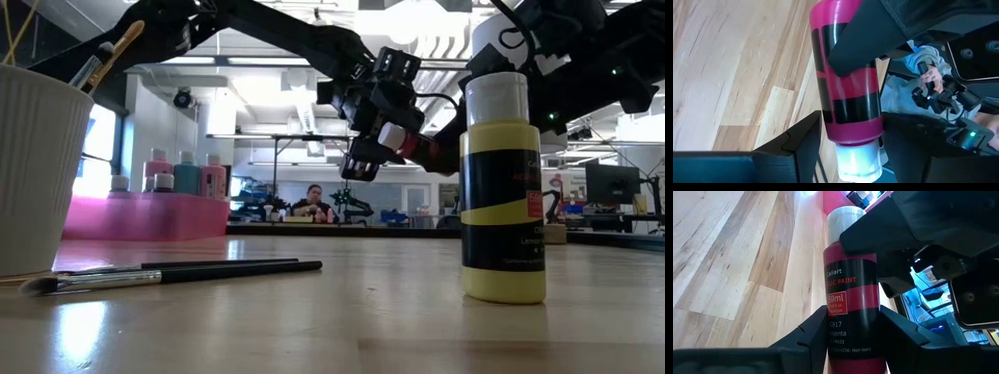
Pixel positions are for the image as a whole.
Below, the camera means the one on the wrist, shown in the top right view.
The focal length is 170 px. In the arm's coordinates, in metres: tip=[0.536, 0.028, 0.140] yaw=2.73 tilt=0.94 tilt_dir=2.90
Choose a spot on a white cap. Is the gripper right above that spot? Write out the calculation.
White cap: pixel (860, 163)
Going straight down, the gripper lands at: (756, 96)
Error right in the picture ≈ -0.014 m, ignoring height (the point only appears right of the landing spot because of the viewpoint)
Error up in the picture ≈ -0.017 m
Picture right, in the arm's axes = (cos(yaw), sin(yaw)) = (cos(2.73), sin(2.73)) = (-0.916, 0.400)
Picture up, in the arm's axes = (-sin(yaw), cos(yaw)) = (-0.400, -0.916)
Move = error right × picture right + error up × picture up = -0.014 × (-0.916, 0.400) + (-0.017) × (-0.400, -0.916) = (0.020, 0.010) m
Target = tip + move = (0.536, 0.028) + (0.020, 0.010) = (0.556, 0.038) m
Length of the move = √(0.020² + 0.010²) = 0.022 m
Lined up (within 0.02 m)? 0.022 ≥ 0.02, so no
